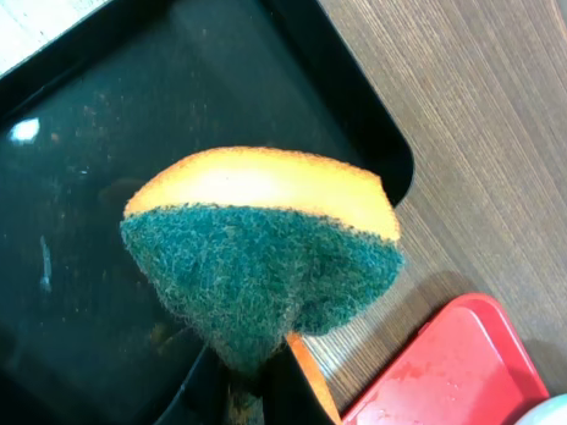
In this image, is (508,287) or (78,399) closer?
(78,399)

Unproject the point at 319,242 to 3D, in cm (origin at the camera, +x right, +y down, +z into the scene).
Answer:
(0.6, 0.5, 7.4)

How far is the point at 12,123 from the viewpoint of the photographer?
0.638 feet

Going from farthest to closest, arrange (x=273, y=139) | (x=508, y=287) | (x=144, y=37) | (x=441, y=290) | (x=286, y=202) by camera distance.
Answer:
(x=508, y=287) → (x=441, y=290) → (x=273, y=139) → (x=144, y=37) → (x=286, y=202)

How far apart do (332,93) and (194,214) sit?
0.216 m

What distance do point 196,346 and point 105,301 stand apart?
2.46 inches

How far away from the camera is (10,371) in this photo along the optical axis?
0.654 ft

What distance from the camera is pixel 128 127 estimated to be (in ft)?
0.722

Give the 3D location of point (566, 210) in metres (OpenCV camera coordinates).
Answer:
(0.272, -0.002, 0.405)

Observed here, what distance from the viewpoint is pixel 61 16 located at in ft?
0.671

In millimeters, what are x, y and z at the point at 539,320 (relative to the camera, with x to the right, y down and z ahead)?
(242, 103, 396)

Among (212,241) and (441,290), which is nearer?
(212,241)

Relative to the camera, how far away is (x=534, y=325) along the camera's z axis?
394 mm

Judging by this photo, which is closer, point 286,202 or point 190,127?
point 286,202

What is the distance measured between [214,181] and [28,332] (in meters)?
0.194

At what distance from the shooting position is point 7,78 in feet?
0.542

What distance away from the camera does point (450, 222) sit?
0.340 m

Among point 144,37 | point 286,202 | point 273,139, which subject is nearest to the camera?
point 286,202

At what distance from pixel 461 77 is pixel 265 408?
33.7 centimetres

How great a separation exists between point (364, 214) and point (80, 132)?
0.190 meters

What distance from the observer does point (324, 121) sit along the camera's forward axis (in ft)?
0.900

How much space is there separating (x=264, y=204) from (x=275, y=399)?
3.2cm

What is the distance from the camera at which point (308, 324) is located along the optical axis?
90 millimetres
